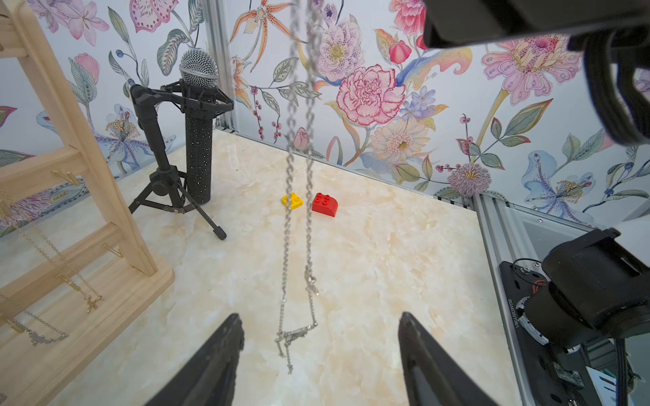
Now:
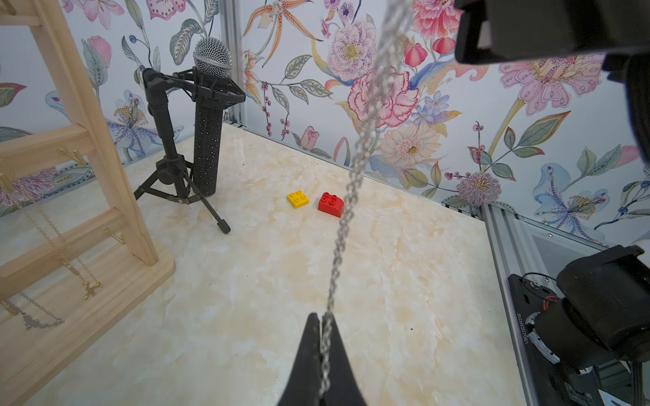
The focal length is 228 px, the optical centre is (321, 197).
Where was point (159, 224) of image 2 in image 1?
[157, 234]
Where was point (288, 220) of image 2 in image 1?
[283, 223]
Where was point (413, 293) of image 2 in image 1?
[406, 286]
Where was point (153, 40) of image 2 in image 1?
[139, 53]
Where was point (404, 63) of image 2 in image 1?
[389, 61]
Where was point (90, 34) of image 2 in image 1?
[76, 52]
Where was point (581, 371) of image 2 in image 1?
[569, 351]
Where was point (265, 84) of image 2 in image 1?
[254, 89]
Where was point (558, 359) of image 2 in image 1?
[546, 341]
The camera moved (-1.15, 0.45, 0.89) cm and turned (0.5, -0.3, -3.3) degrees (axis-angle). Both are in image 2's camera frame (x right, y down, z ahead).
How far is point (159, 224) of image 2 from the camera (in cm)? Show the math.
In image 1: (157, 234)
Lens distortion: small
Without the rotation = (157, 234) rotated by (-0.5, 0.3, 3.3) degrees = (157, 226)
Parallax in x = 157 - 159 = -2 px, too small to triangulate
Depth by eye ~ 35.9 cm
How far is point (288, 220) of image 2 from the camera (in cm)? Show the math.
In image 1: (283, 223)
Lens distortion: small
Without the rotation = (283, 223) rotated by (-0.5, 0.3, 3.3) degrees = (283, 223)
Parallax in x = 283 - 288 = -5 px, too small to triangulate
Depth by eye ~ 41.1 cm
